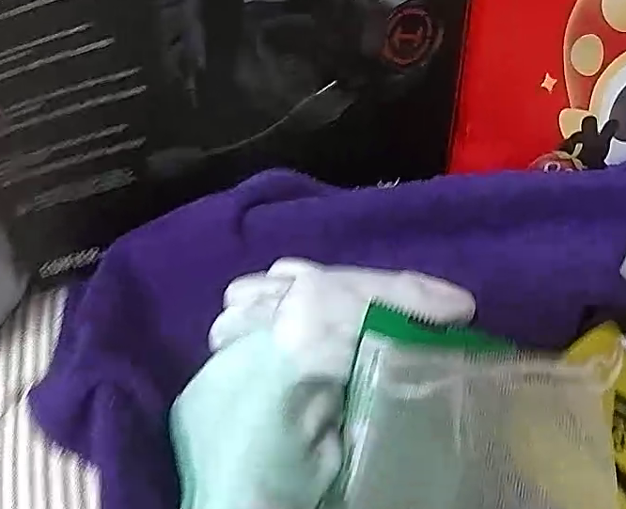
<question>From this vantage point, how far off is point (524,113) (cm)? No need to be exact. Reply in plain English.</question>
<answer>The range from the camera to point (524,113) is 25 cm.</answer>
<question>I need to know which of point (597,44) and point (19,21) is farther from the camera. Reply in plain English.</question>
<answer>Ranking point (597,44) and point (19,21) by depth, the farther comes out as point (597,44).</answer>
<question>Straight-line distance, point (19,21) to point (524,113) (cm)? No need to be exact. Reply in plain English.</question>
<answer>The 3D distance between point (19,21) and point (524,113) comes to 21 cm.</answer>
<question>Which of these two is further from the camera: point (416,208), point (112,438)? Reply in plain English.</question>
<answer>Ranking point (416,208) and point (112,438) by depth, the farther comes out as point (416,208).</answer>
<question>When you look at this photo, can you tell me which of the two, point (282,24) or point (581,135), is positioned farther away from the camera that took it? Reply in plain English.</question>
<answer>In terms of distance to the camera, between point (282,24) and point (581,135) the larger belongs to point (581,135).</answer>
